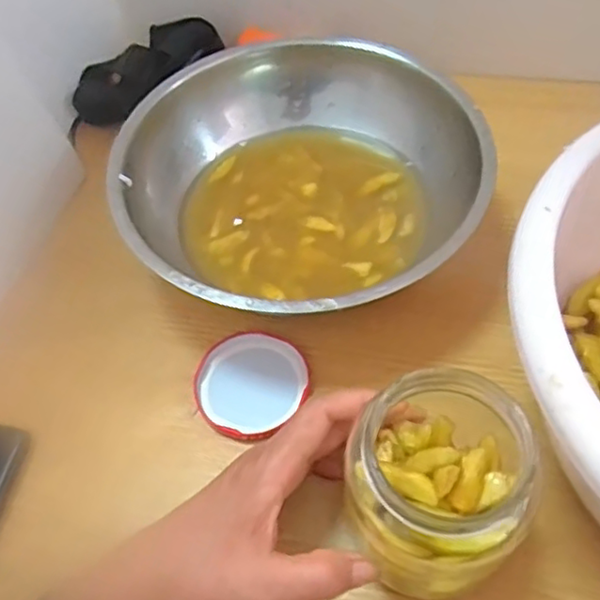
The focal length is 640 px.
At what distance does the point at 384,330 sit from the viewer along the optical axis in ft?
1.391

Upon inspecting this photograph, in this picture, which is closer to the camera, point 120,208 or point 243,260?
point 120,208

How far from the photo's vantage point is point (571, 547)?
1.087 feet

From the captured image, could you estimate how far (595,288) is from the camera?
383mm

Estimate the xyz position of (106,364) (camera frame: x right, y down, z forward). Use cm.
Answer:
(-12.9, 4.3, 42.3)

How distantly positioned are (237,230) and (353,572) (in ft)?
0.833

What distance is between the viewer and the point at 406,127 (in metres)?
0.469

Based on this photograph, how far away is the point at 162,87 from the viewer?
0.461 m

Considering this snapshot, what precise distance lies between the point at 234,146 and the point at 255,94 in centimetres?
5.8

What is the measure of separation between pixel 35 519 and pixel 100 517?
38mm

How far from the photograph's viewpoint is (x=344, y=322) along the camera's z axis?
42.4 centimetres

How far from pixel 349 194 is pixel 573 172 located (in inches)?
6.94

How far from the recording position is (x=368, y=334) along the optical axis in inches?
16.67

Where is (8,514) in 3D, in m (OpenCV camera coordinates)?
(-0.168, 0.124, 0.367)

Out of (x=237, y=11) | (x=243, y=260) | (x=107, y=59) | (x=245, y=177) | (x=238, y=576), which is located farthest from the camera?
(x=237, y=11)

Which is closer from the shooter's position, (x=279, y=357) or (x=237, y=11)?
(x=279, y=357)

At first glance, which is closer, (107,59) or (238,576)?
(238,576)

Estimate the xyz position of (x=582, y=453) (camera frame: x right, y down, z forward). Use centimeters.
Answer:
(10.9, 6.0, 24.6)

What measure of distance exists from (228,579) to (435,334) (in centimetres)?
21.4

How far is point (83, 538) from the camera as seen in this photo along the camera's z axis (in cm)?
35.7

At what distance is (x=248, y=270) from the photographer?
17.23 inches

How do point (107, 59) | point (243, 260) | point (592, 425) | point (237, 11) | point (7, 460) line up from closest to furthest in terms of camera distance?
point (592, 425) → point (7, 460) → point (243, 260) → point (107, 59) → point (237, 11)

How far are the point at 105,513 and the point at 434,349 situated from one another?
0.739ft
